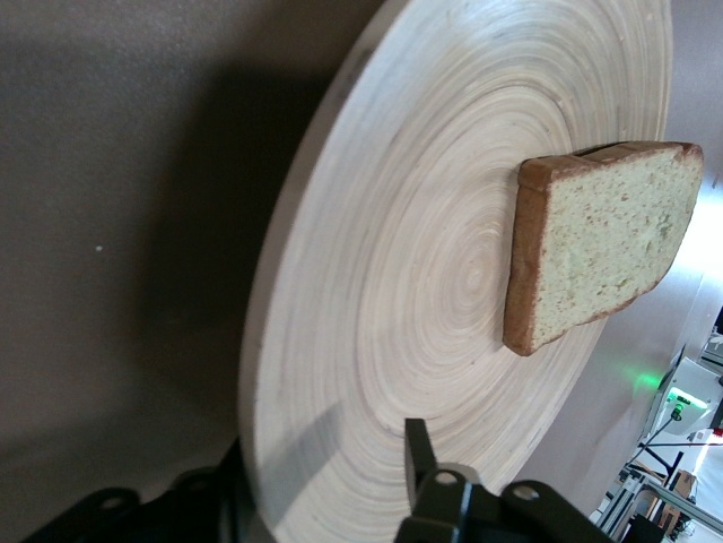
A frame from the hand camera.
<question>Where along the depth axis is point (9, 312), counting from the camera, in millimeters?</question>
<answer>104mm</answer>
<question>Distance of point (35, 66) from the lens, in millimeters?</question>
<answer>94mm</answer>
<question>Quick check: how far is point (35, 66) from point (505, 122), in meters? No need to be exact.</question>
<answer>0.17m</answer>
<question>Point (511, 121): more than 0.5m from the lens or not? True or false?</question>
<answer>false</answer>
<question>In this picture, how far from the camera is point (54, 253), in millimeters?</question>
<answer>107mm</answer>
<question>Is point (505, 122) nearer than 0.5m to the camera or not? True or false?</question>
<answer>true</answer>
